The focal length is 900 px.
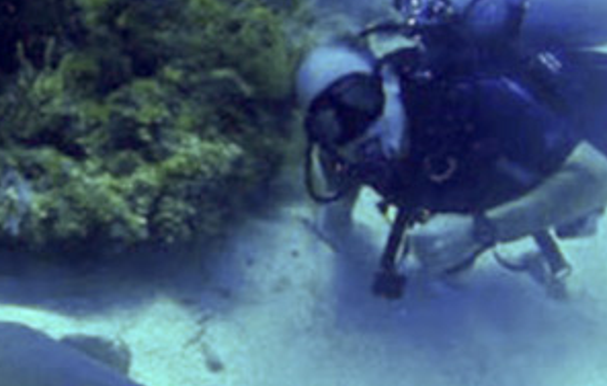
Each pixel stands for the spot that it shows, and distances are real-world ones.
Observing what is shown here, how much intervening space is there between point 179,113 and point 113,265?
1.07 metres

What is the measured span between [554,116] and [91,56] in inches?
118

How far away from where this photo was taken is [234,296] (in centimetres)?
609

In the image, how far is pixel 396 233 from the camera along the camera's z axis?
5628 mm

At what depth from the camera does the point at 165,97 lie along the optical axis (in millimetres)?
5845

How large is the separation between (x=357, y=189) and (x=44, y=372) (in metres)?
2.88

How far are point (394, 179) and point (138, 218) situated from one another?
5.07 ft

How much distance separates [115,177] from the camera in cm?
544

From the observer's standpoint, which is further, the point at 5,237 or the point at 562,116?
the point at 562,116

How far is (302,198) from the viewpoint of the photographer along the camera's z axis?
22.8 feet

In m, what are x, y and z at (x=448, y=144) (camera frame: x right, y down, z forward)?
(0.86, -0.28, 5.59)

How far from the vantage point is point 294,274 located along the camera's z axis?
6.43m

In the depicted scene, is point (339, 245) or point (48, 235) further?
point (339, 245)

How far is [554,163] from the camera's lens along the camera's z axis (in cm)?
599

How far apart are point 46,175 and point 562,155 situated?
3.27m

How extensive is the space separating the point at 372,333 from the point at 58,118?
2629 millimetres

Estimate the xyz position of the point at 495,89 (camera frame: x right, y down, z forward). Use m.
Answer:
(1.19, -0.64, 5.84)

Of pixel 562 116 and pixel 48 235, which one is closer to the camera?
pixel 48 235

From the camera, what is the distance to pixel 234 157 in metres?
5.85

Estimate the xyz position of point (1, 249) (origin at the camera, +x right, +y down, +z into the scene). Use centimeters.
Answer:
(-186, 34, 538)

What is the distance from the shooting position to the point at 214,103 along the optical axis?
19.7 ft
